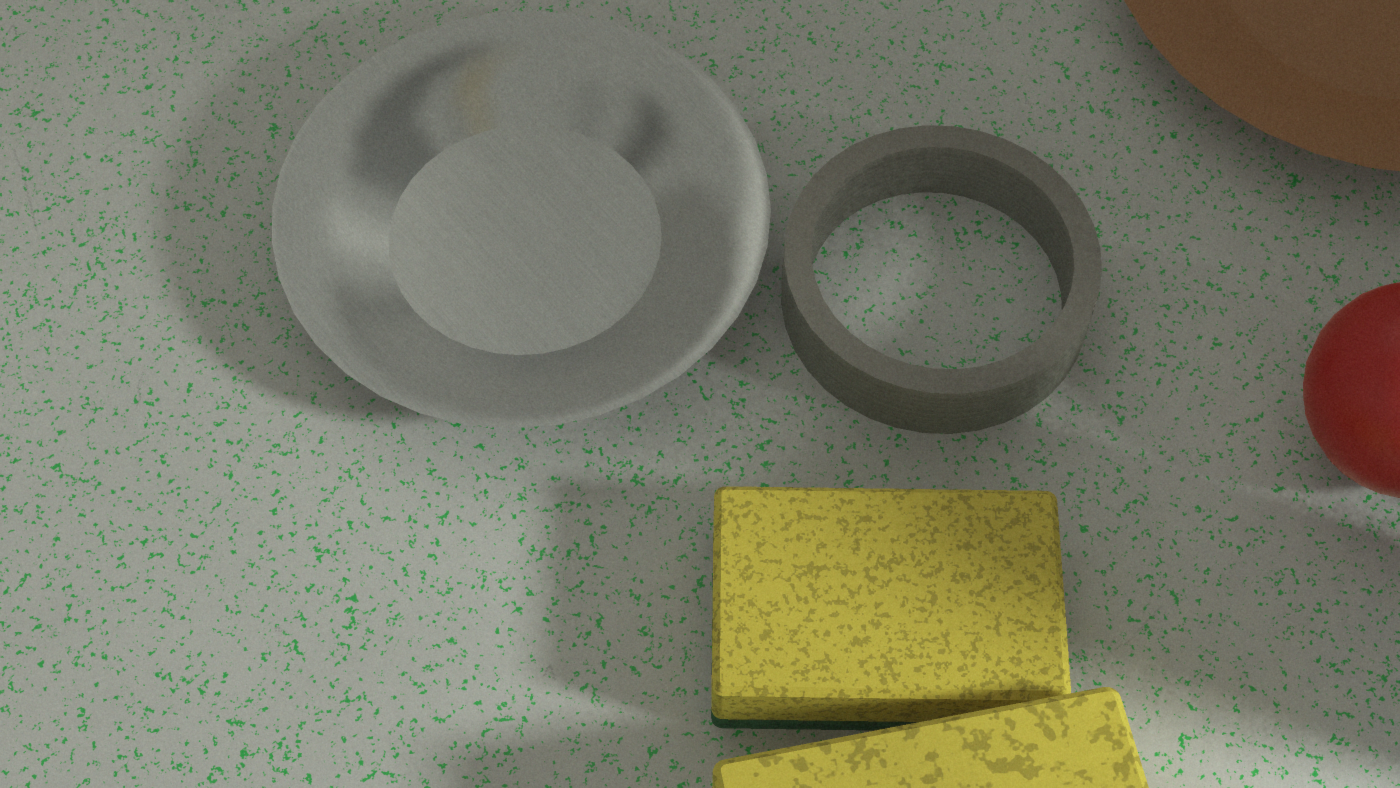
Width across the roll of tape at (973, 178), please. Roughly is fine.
around 9 cm
